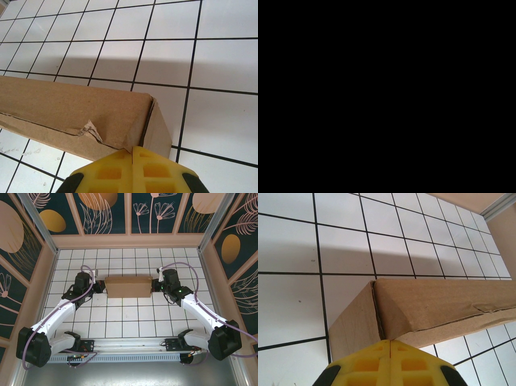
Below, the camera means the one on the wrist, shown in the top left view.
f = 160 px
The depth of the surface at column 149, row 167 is 7.0 centimetres.
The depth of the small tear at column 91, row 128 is 9.0 centimetres.
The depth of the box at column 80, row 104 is 11.4 centimetres.
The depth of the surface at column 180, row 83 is 27.4 centimetres.
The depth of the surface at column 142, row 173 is 6.3 centimetres.
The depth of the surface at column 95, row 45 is 37.5 centimetres.
